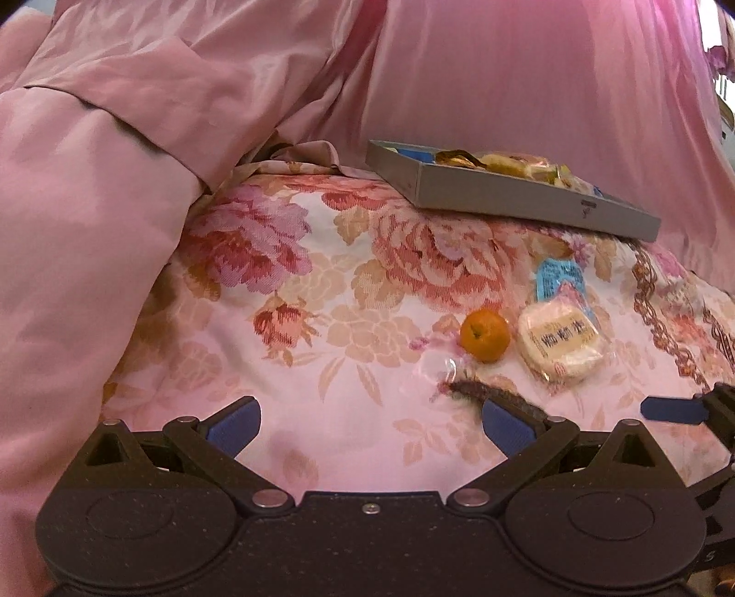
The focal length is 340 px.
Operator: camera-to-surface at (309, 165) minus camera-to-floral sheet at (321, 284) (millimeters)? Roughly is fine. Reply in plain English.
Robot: Along the optical axis, the surface at (309, 165) is offset behind the floral sheet at (321, 284) by 72 mm.
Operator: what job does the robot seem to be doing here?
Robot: picking up small items, maybe into a tray
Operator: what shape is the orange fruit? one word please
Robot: round
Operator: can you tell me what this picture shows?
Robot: a black robot gripper faces a flowery pink cloth with a few small items on it, a grey tray behind them and pink fabric all around.
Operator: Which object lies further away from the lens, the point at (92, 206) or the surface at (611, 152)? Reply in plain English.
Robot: Of the point at (92, 206) and the surface at (611, 152), the one sitting further away is the surface at (611, 152).
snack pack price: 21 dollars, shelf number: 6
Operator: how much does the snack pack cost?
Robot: the snack pack costs 21 dollars.
